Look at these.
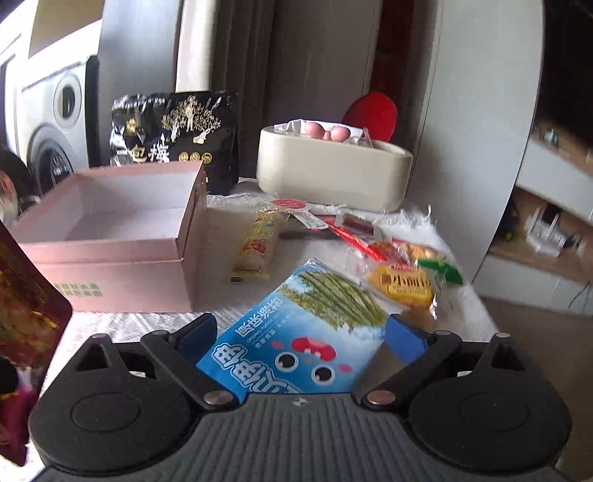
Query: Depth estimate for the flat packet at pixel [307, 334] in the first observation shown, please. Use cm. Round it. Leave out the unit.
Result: 16
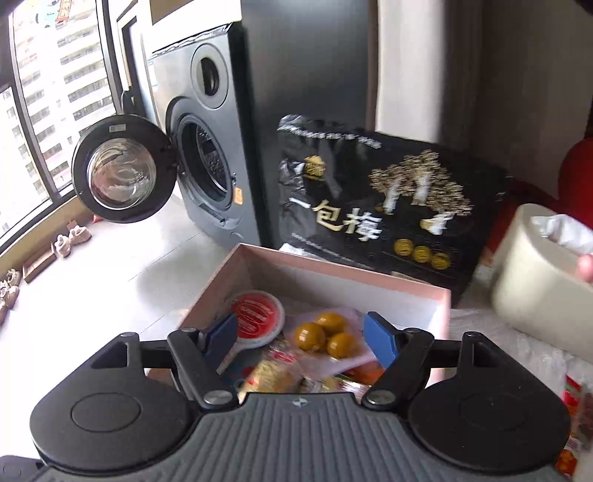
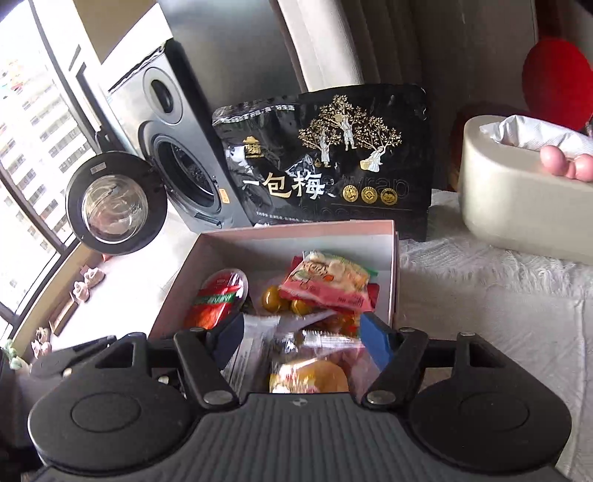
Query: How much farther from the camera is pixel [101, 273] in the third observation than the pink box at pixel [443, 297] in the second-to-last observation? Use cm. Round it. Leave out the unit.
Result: 119
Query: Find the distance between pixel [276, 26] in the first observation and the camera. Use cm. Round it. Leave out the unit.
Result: 60
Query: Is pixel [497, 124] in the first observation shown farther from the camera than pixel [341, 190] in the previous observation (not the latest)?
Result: Yes
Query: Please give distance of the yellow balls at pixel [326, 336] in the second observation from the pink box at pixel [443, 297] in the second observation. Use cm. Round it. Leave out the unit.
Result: 10
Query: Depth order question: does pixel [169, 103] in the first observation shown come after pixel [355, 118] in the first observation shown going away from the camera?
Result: No
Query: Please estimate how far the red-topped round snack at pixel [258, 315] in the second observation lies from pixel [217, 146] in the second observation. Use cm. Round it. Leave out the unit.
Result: 66
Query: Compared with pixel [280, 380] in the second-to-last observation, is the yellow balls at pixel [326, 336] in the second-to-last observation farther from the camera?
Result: Yes
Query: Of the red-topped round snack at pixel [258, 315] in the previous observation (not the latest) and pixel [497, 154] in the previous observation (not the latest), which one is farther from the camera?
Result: pixel [497, 154] in the previous observation (not the latest)
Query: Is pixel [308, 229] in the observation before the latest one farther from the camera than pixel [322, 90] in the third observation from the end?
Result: No
